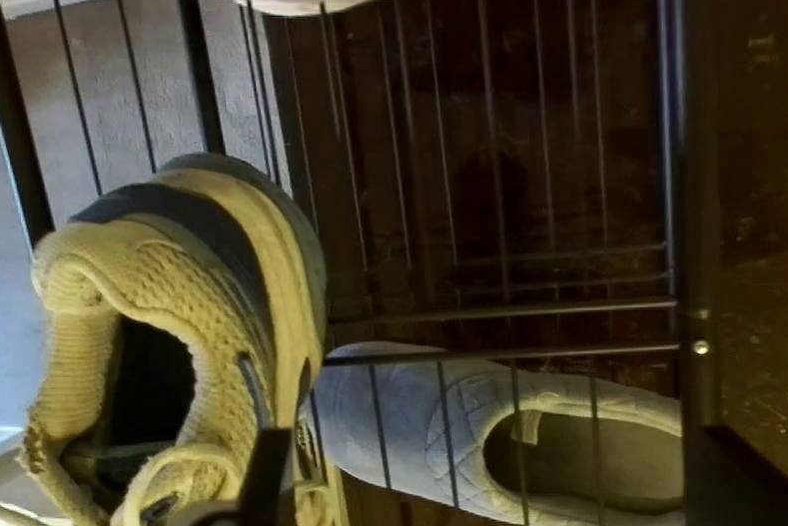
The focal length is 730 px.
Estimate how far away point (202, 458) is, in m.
0.238
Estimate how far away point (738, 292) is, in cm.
54.3
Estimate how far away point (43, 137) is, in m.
1.726
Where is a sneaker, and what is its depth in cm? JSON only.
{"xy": [456, 437], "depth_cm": 40.5}
